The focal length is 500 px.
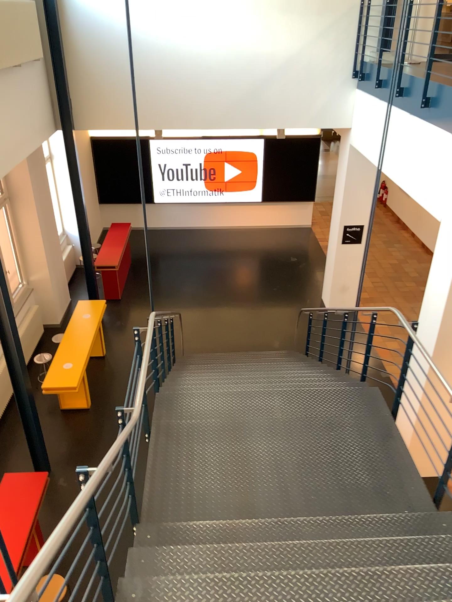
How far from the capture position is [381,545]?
9.98 ft

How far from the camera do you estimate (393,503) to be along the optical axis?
11.8 feet

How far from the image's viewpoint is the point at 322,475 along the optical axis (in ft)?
12.8

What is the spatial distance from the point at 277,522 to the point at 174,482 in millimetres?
883

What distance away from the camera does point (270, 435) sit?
428 cm

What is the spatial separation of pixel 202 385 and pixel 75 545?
9.46 feet

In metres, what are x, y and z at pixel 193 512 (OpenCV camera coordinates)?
(-0.23, 1.54, 3.53)

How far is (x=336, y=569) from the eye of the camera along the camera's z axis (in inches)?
109

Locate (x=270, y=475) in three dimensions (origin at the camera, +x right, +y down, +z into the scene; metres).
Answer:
(0.35, 1.40, 3.88)

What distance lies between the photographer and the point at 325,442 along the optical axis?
421 cm

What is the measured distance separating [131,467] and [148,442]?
0.83 meters

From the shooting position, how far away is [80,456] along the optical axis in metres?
2.40

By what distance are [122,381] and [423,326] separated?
2259 millimetres

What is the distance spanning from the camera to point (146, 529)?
3240mm

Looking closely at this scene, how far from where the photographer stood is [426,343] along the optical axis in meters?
3.65

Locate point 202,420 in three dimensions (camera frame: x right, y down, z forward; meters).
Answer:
(-0.20, 1.12, 4.43)
